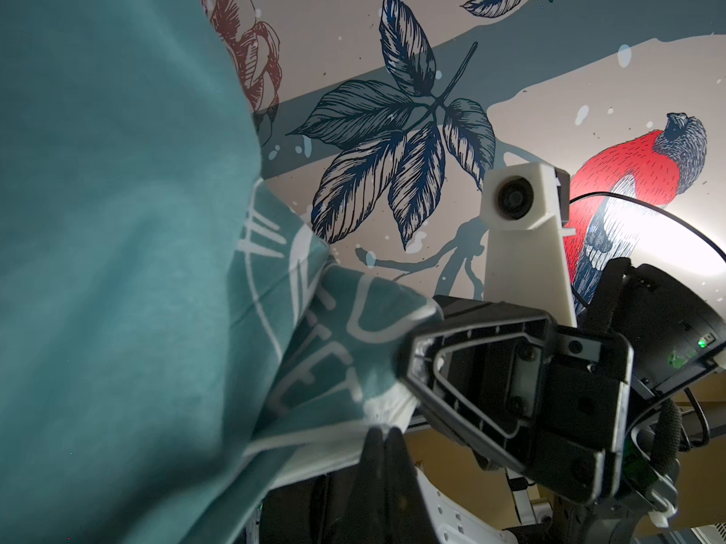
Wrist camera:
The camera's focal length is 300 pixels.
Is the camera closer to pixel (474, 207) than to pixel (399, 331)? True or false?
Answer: false
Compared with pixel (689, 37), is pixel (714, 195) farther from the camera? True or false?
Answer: true
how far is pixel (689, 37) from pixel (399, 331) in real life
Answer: 57.3 cm
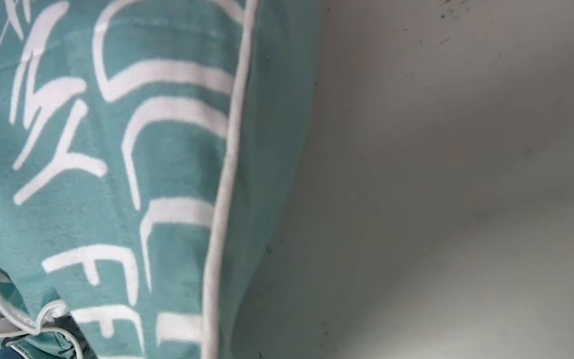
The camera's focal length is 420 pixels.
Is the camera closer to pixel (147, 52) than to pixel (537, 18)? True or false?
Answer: true
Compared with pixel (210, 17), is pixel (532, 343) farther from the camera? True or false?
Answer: true
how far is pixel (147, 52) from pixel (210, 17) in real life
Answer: 1.7 cm
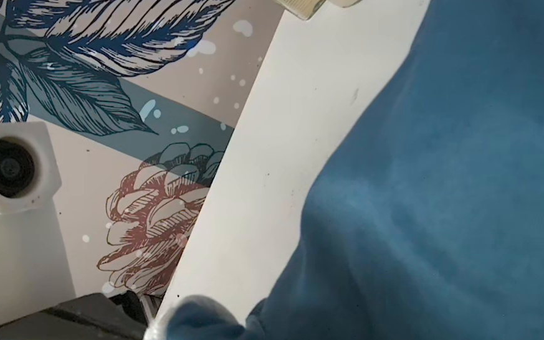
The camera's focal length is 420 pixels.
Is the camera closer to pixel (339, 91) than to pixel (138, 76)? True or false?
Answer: true
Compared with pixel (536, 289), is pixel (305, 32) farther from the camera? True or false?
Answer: true
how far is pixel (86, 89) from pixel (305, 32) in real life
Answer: 27.0 cm
